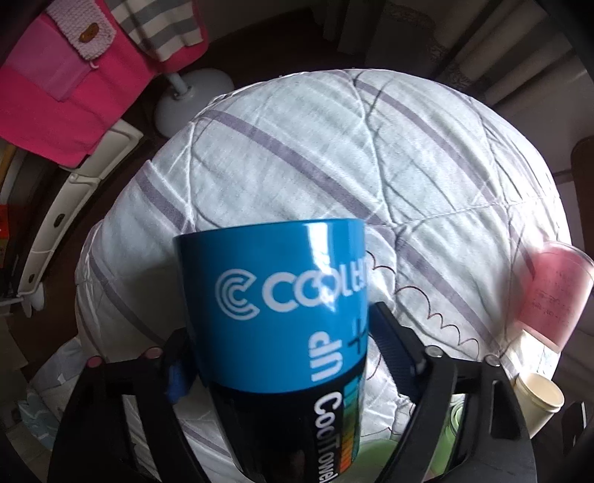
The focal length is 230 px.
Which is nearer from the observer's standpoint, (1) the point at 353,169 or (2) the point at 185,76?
(1) the point at 353,169

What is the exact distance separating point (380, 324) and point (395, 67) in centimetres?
95.3

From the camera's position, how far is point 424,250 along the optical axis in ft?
0.348

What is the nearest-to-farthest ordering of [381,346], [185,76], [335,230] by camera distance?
[335,230] → [381,346] → [185,76]

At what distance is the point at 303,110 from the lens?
0.349 feet

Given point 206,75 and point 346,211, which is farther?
point 206,75

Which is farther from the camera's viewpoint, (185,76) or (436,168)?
(185,76)

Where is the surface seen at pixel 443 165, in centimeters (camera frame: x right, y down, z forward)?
(8.7, -4.5, 10.4)

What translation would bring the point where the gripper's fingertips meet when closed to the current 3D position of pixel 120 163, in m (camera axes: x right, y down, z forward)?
(-0.733, -0.381, 0.598)

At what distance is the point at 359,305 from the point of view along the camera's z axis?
63 mm

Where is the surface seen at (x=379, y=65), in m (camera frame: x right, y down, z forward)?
(0.350, -0.718, 0.660)

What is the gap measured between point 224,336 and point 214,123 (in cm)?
11.0

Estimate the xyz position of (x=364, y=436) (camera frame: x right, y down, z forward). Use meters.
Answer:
(0.048, 0.128, 0.108)

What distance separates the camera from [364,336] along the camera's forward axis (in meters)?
0.066

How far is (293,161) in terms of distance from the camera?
107mm

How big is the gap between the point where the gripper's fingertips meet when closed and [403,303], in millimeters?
63

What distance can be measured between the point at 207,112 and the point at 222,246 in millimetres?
111

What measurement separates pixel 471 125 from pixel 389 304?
0.131 metres

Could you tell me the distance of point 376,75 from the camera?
0.108 meters

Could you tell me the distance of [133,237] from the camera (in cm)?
10.9

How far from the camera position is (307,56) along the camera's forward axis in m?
0.750

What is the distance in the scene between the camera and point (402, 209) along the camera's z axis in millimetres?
106

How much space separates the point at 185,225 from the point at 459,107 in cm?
18.7

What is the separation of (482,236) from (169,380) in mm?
172

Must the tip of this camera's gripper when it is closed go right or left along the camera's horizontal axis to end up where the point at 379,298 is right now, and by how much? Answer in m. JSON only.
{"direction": "right", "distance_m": 0.044}

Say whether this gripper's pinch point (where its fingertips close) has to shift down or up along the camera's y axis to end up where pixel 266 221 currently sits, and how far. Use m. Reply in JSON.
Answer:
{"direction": "up", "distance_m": 0.046}

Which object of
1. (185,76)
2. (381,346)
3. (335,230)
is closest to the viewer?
(335,230)
